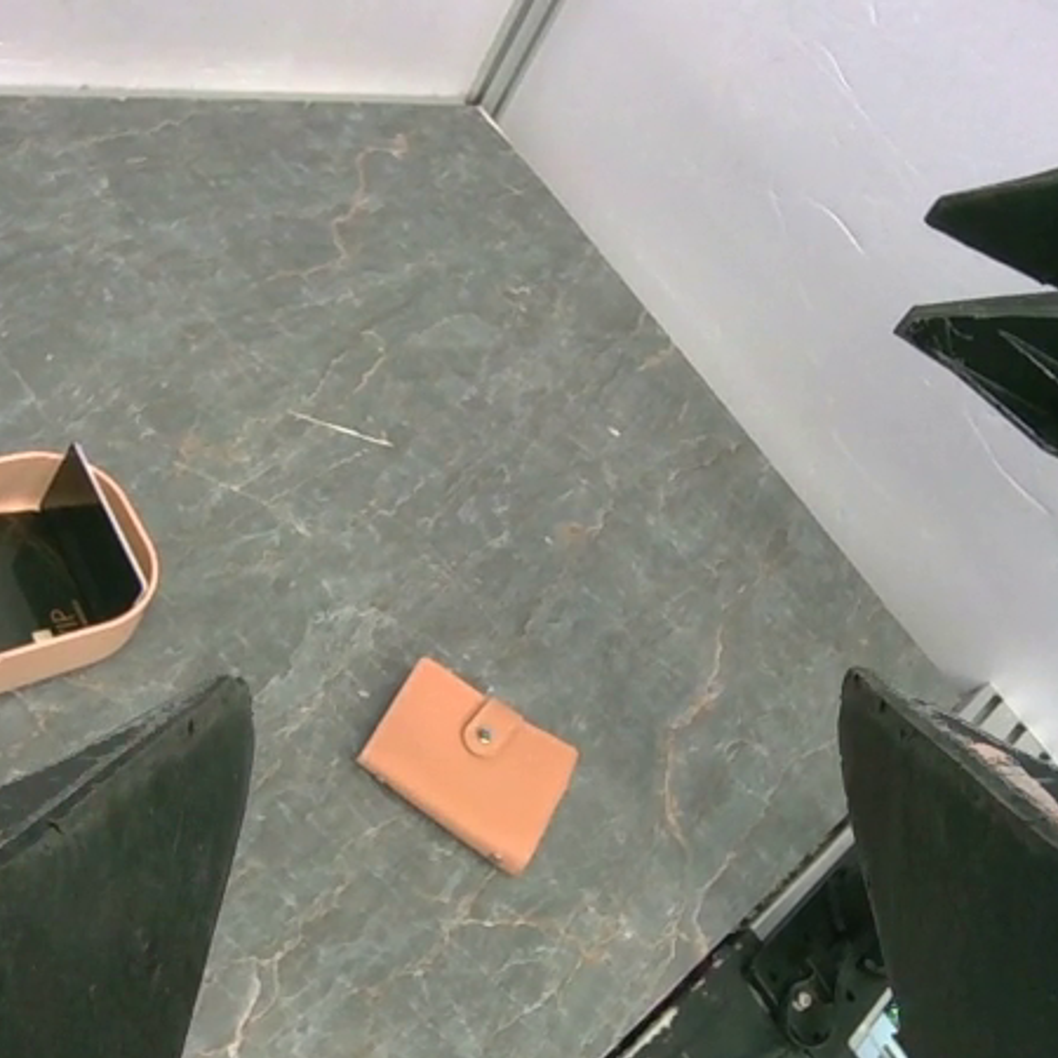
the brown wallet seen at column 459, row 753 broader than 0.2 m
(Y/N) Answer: N
